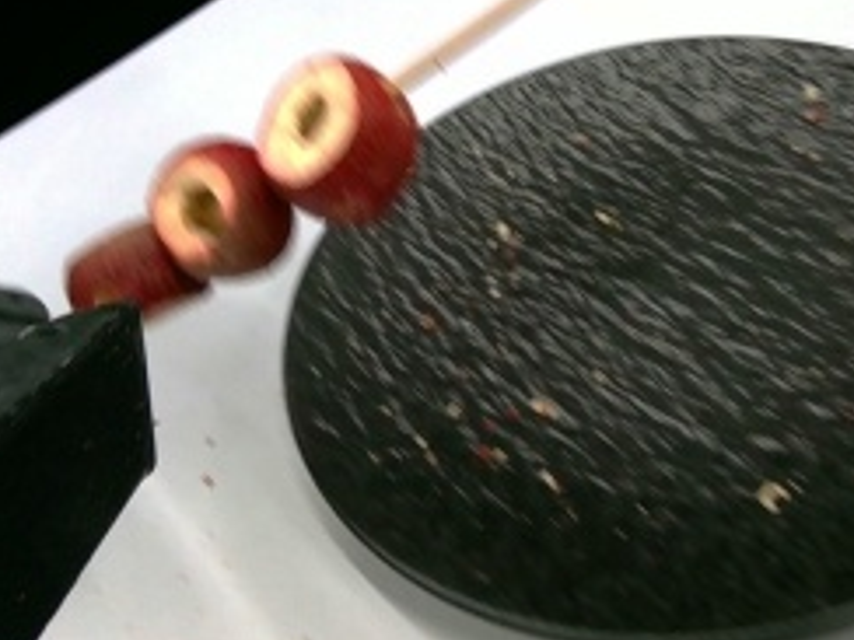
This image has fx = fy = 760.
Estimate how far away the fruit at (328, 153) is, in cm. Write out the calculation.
Real size ≈ 3.2 cm
Edge pixels: (295, 205), (382, 74)
Size in the image = sqrt((382 - 295)^2 + (205 - 74)^2) = 157 px
Depth = focal length * real size / size in the image = 760 * 3.2 / 157 = 15.5 cm
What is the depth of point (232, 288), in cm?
29.4
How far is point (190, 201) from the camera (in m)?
0.16
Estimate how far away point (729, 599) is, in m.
0.14
